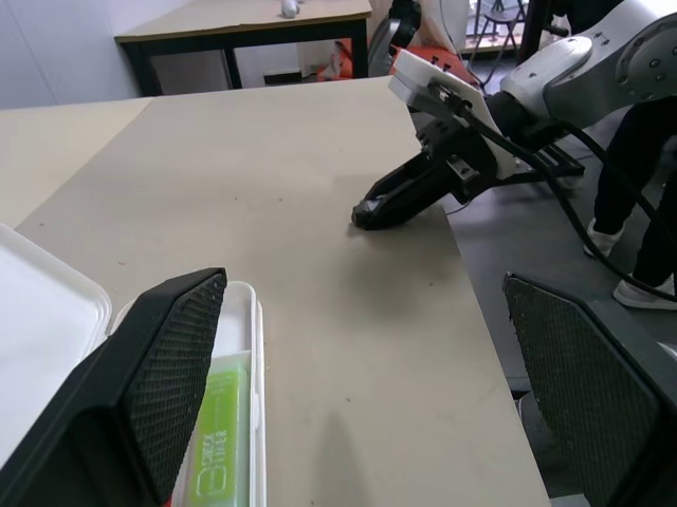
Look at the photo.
Q1. please estimate depth for the spot at 485,136
In cm, please. Don't use digits.
A1. twenty-six centimetres

Q2. Which lies at a shorter distance from the camera: the spot at 462,486 or the spot at 323,246?
A2. the spot at 462,486

Q3. Checking: how far is the spot at 287,326 from my camera right now? In cm, please. Don't use digits.
A3. twenty-six centimetres

Q4. From where this photo was taken, how far away is the spot at 520,72? In cm, please. Don't use digits.
A4. twenty-nine centimetres

Q5. The spot at 124,264 closer than 20 centimetres to the lens? Reply YES or NO.
A5. NO

Q6. Estimate the camera's range to the spot at 141,444. In cm, please. Don't use digits.
A6. six centimetres

Q7. Any idea how far the spot at 520,72 is from the spot at 485,136? In cm, please. Don't use digits.
A7. seven centimetres

